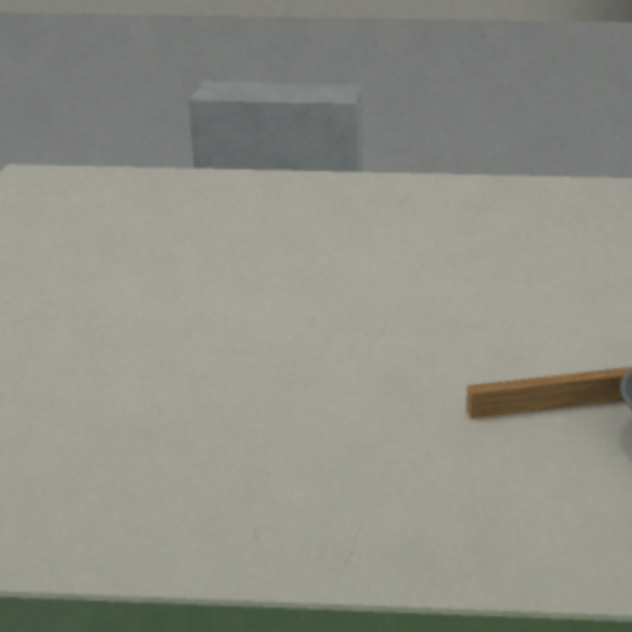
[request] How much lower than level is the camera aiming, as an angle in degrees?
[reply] 25
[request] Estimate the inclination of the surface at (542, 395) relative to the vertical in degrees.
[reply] 1
